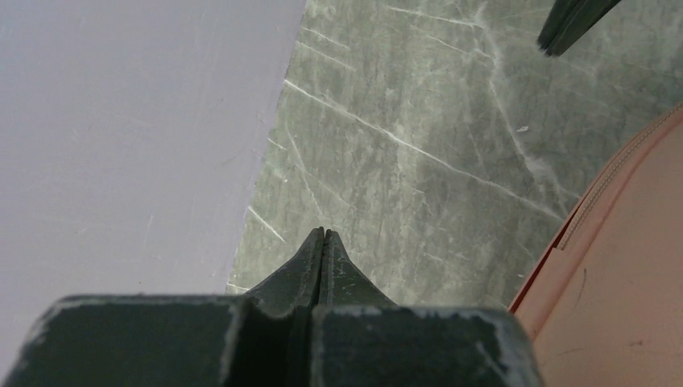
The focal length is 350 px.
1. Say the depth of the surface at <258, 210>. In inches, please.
The surface at <258, 210> sits about 15.4 in away.
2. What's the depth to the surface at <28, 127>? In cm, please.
It's 22.5 cm away.
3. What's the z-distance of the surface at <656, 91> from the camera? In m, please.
Around 0.237 m.
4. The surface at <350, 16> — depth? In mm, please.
362 mm, roughly.
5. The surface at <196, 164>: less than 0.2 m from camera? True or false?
false
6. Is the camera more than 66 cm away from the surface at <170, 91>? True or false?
false
